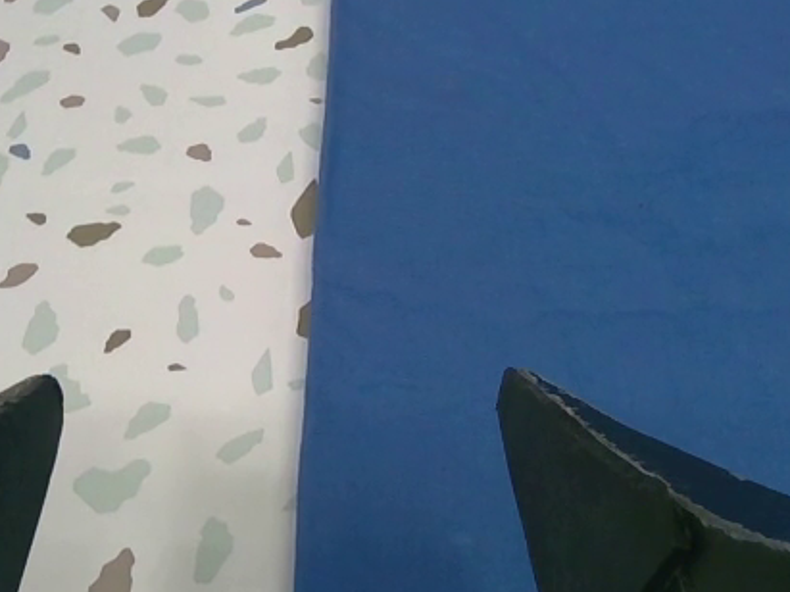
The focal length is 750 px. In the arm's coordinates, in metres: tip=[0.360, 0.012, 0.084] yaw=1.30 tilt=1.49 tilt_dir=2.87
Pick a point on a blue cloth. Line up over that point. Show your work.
Blue cloth: at (625, 168)
Going straight down, the gripper lands at: (314, 511)
Gap right in the picture ~ 0.112 m
Gap up in the picture ~ 0.117 m
Picture right, in the arm's axes = (cos(yaw), sin(yaw)) = (cos(1.30), sin(1.30)) = (0.267, 0.964)
Picture up, in the arm's axes = (-sin(yaw), cos(yaw)) = (-0.964, 0.267)
Move = gap right * picture right + gap up * picture up = 0.112 * (0.267, 0.964) + 0.117 * (-0.964, 0.267) = (-0.083, 0.139) m
Goal = tip + move = (0.360, 0.012) + (-0.083, 0.139) = (0.277, 0.151) m
Length of the move = sqrt((-0.083)**2 + 0.139**2) = 0.162 m
Lined up before the move (within 0.02 m)? 0.162 >= 0.02, so no
